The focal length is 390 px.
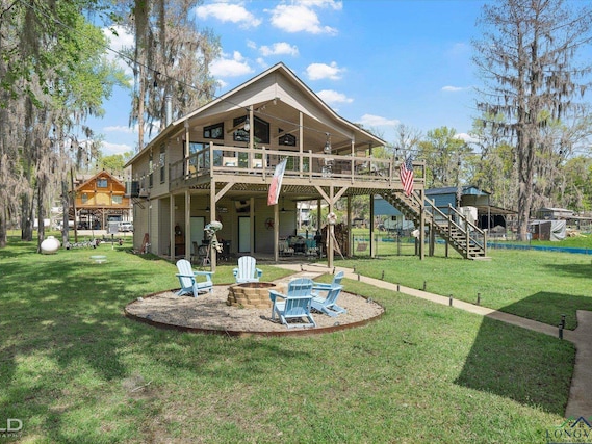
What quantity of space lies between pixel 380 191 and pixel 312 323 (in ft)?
39.4

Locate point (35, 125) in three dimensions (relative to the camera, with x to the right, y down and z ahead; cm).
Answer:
(-1363, -507, 2024)

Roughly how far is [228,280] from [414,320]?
6326 mm

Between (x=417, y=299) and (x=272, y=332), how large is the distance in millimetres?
4426

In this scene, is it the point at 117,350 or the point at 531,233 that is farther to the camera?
the point at 531,233

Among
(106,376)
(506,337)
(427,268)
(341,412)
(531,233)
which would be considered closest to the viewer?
(341,412)

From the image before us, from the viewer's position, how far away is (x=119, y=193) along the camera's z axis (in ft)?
147

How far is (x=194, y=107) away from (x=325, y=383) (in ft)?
93.1

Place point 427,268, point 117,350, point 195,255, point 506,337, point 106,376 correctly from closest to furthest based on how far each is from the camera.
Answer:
point 106,376, point 117,350, point 506,337, point 427,268, point 195,255

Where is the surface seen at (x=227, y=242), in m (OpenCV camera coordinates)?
(-3.15, 0.95, 17.97)

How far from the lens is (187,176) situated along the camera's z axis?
15042mm

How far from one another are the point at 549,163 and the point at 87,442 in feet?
152

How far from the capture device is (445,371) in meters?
5.01

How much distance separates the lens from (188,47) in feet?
94.6

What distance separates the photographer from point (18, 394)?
13.5 ft

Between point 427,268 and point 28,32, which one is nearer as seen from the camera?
point 28,32

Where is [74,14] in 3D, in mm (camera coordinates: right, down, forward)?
(-5551, -5210, 9708)

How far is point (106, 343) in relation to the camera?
19.0 ft

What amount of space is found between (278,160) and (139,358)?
13609 millimetres

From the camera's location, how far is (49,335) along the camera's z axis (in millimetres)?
6228

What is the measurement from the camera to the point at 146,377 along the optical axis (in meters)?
4.59

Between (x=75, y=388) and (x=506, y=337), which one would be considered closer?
(x=75, y=388)

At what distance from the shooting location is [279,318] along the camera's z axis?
7.39 metres
